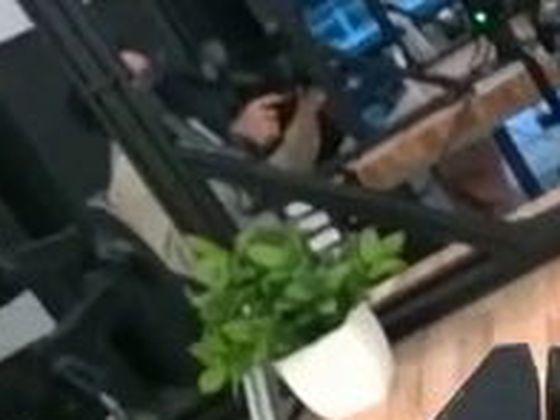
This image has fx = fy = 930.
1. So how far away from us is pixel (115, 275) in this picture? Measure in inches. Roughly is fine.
Roughly 38 in from the viewpoint.
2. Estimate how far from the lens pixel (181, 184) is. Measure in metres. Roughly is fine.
Approximately 0.77 m.
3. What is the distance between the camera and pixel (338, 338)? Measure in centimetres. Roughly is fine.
Pixel (338, 338) sits about 69 cm away.
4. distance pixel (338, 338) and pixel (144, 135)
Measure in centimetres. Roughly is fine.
About 23 cm apart.
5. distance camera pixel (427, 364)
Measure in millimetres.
Depth: 710 mm.
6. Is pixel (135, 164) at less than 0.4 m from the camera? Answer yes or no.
no
